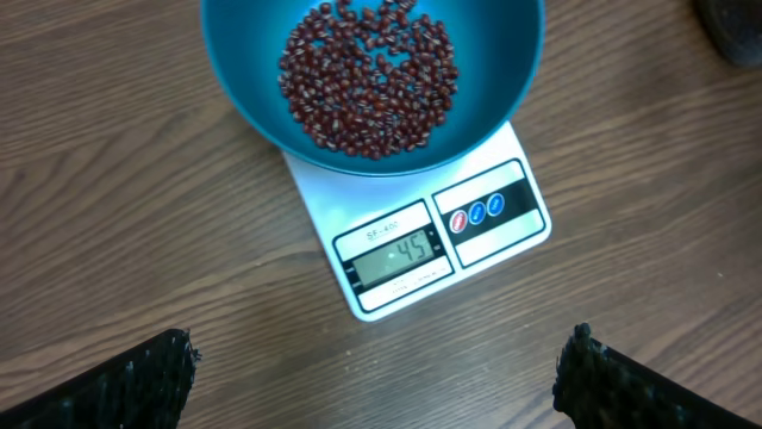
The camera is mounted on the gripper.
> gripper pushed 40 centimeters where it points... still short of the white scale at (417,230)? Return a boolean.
False
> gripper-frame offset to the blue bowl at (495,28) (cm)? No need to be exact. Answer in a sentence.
That's 7 centimeters to the right, 7 centimeters up and 18 centimeters forward.
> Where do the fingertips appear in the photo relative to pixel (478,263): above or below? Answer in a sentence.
In the photo, the fingertips are below pixel (478,263).
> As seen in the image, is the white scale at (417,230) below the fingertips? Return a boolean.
False.
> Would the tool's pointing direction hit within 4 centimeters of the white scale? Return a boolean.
False
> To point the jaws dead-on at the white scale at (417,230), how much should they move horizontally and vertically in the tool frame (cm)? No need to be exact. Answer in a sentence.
The in-plane displacement from the gripper axis to the white scale at (417,230) amounts to 2 centimeters to the right and 5 centimeters down.
